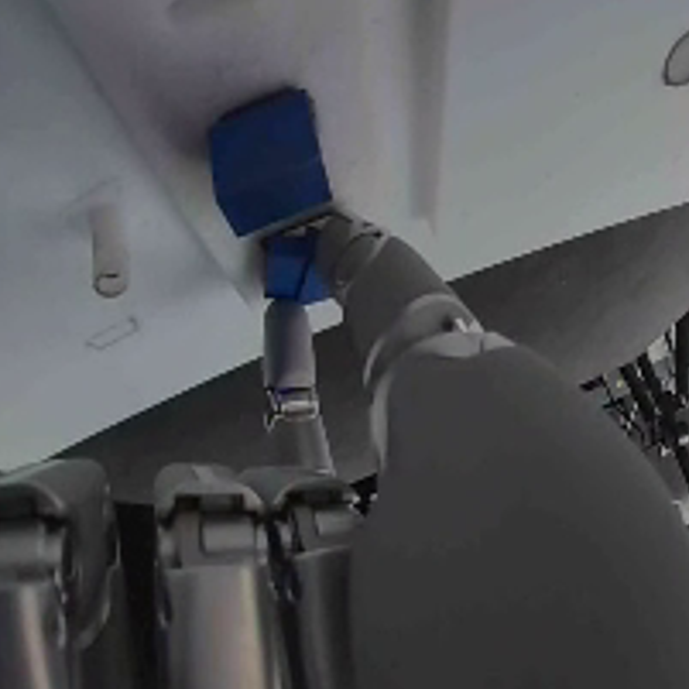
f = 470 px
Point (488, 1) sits 8.4 centimetres from the camera.
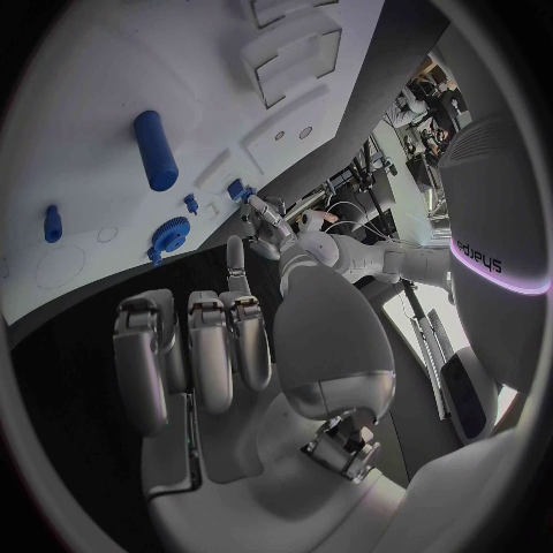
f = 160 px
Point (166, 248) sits 18.9 centimetres from the camera.
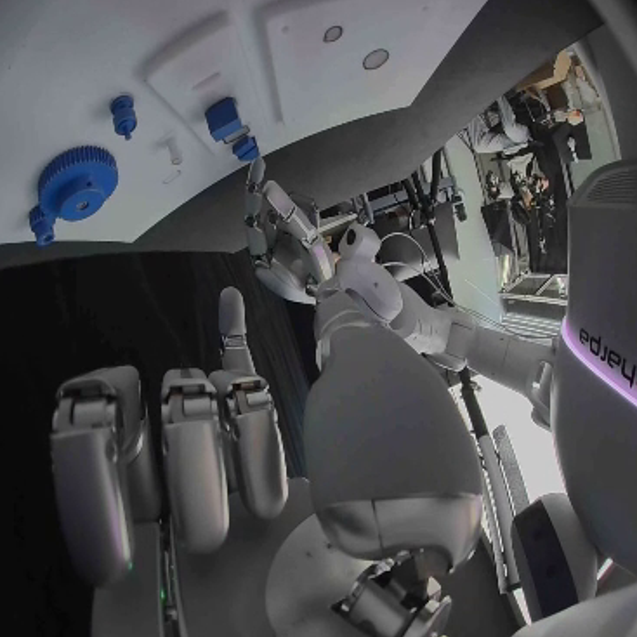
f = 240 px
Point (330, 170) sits 39.9 centimetres from the camera.
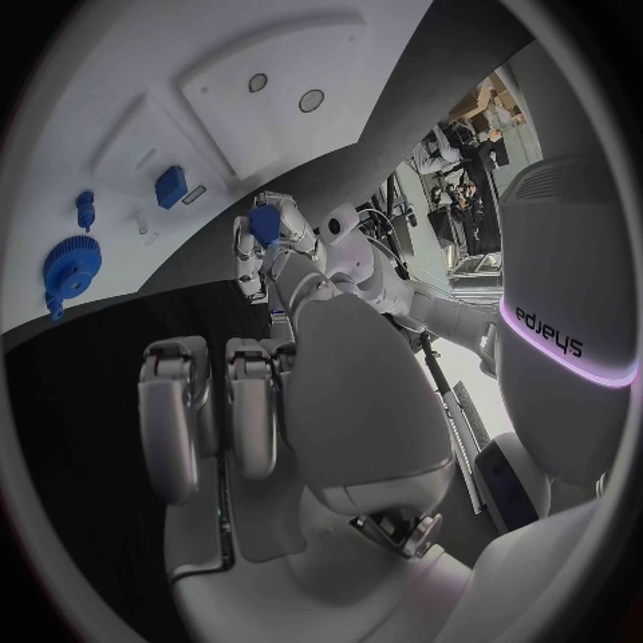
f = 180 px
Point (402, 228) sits 142.6 centimetres from the camera.
